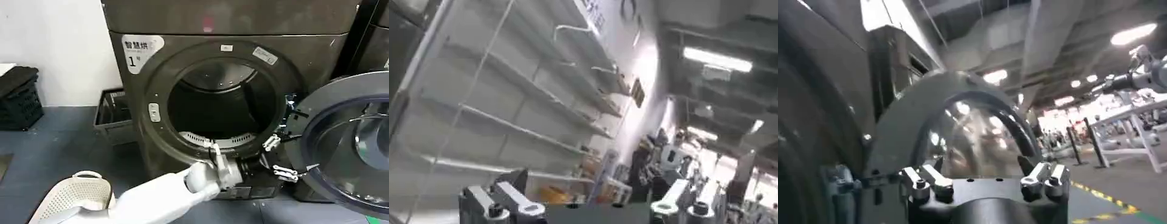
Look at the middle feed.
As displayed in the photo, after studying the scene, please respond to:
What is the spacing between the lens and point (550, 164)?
368.9 cm

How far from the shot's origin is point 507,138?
107.81 inches

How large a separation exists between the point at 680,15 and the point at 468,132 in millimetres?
4349

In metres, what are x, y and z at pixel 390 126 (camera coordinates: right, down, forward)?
(-1.028, 0.075, 1.626)

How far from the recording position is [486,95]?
7.629 feet

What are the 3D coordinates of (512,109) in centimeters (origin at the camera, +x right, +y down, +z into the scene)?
(-61.7, -2.5, 268.5)

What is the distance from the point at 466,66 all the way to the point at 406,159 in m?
0.646

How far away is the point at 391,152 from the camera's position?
64.83 inches

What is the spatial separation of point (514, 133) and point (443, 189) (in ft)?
2.577

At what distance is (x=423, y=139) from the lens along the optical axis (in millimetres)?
1832

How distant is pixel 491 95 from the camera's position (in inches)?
93.70

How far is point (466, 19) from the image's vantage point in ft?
6.032

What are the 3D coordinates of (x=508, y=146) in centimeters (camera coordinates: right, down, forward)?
(-67.6, 31.2, 280.2)

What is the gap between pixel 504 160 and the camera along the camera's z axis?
283.0 cm

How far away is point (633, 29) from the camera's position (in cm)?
494.8
